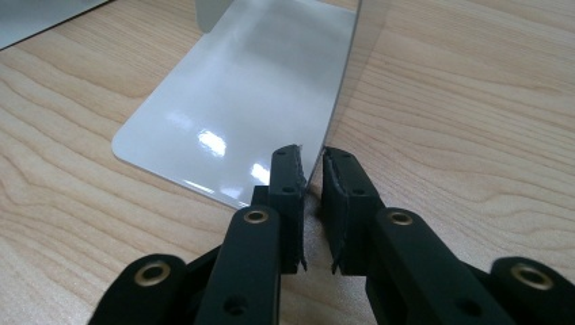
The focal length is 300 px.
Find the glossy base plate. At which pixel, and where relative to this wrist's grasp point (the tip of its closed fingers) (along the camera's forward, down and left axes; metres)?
(231, 115), offset (0.021, -0.028, 0.034)

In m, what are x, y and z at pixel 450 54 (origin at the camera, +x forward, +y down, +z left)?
(0.156, -0.057, -0.087)

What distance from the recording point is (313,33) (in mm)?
163

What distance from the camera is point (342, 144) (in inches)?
4.99

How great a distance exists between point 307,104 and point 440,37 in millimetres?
91

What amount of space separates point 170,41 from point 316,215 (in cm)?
12.8

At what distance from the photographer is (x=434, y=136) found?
0.423 ft

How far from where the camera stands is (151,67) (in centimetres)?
15.0

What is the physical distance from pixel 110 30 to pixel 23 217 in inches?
4.36

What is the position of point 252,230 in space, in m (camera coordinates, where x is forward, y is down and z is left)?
(0.065, 0.015, 0.008)

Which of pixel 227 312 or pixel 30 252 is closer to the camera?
pixel 227 312

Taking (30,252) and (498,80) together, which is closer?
(30,252)

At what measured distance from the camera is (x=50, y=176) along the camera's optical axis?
118 mm

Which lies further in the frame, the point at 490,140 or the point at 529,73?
the point at 529,73

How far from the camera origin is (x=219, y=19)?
0.168 metres

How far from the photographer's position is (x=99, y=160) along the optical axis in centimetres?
12.2

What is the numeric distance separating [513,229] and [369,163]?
57mm

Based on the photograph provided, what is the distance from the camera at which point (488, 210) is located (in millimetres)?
112
